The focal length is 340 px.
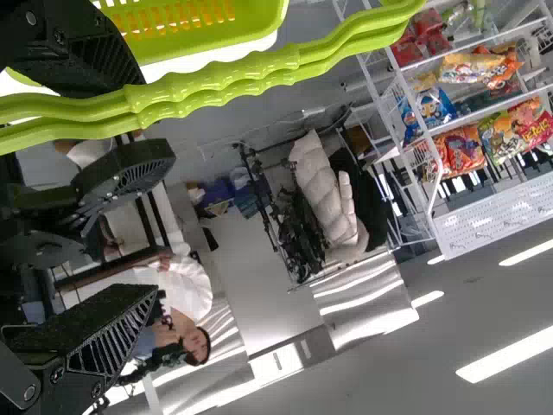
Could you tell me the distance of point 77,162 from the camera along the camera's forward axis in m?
2.196

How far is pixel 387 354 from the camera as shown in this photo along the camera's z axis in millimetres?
3910

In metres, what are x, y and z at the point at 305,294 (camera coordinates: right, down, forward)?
(0.425, 1.294, 4.873)

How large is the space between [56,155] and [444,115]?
95.87 inches

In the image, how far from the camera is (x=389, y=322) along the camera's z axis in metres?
3.781

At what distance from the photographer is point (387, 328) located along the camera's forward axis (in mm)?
3778

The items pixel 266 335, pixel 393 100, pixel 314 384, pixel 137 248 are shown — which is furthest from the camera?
pixel 266 335

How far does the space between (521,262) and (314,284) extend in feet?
12.401

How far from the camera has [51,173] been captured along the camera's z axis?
2568 millimetres

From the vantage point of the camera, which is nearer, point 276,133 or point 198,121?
point 198,121

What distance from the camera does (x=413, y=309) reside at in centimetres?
380.0

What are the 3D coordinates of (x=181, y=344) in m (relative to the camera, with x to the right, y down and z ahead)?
(-0.587, 0.878, 2.112)

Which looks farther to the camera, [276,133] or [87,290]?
[276,133]

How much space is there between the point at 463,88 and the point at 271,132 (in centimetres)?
204.7

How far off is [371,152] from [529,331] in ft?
7.639

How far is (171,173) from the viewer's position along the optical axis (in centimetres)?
349.7

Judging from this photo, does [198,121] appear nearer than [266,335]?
Yes

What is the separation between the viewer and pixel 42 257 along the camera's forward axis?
1.080 ft

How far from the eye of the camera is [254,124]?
10.170 ft

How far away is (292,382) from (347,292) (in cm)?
139.1

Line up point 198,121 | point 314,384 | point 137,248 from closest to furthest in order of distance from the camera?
point 137,248, point 198,121, point 314,384

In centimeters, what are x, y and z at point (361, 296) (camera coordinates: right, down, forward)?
(95.2, 103.0, 376.3)

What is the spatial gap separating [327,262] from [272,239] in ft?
2.144
